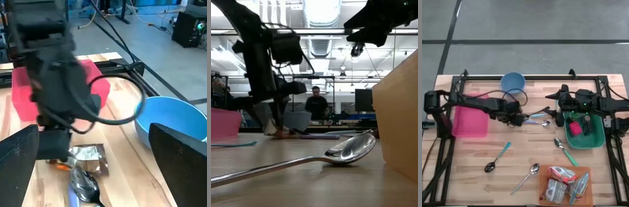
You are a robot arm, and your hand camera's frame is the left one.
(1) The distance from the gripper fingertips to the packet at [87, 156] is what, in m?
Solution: 0.268
